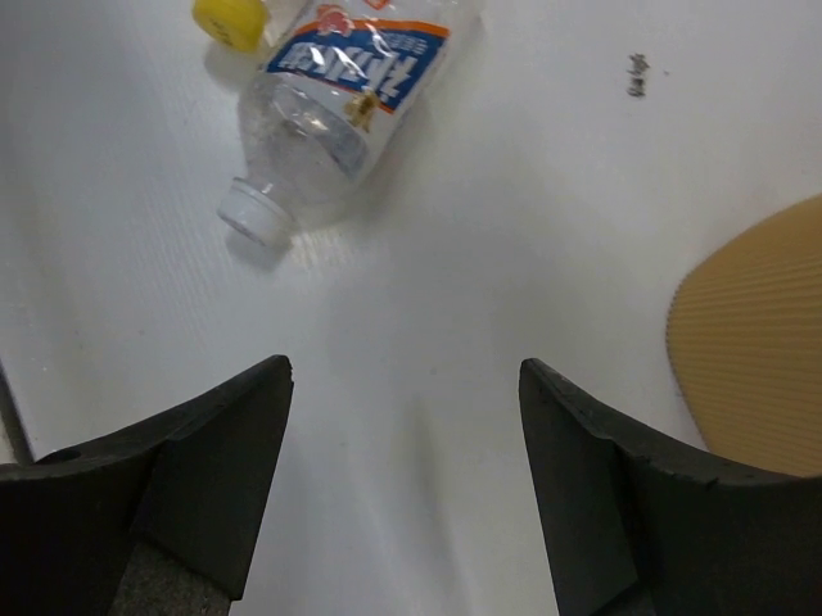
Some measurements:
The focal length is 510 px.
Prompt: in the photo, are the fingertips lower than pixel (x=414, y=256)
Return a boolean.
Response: true

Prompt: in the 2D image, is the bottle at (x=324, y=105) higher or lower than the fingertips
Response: higher

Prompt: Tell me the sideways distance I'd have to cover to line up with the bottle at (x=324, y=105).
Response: left by 3.6cm

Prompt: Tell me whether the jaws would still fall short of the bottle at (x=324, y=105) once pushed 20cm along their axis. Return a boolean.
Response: false

